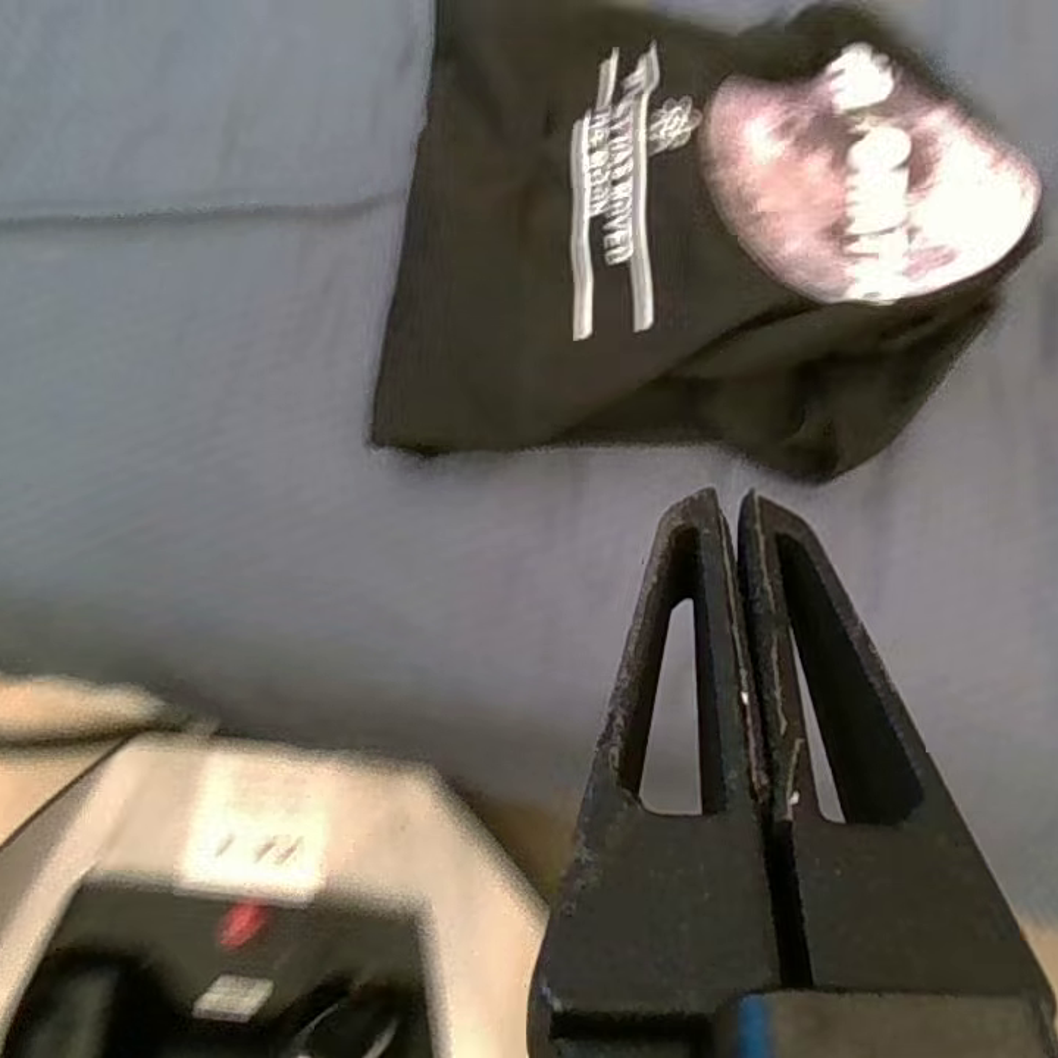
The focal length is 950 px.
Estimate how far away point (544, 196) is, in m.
0.399
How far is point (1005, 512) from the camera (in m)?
0.392
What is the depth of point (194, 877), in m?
0.703
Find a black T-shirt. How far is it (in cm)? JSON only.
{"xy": [719, 237], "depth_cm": 36.4}
